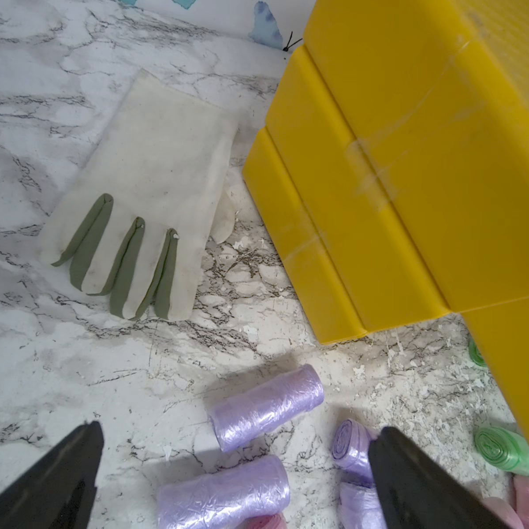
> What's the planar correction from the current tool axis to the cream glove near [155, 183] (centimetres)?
Left by 8.2 cm / up by 2.3 cm.
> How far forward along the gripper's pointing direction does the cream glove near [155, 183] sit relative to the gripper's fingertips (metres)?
0.253 m.
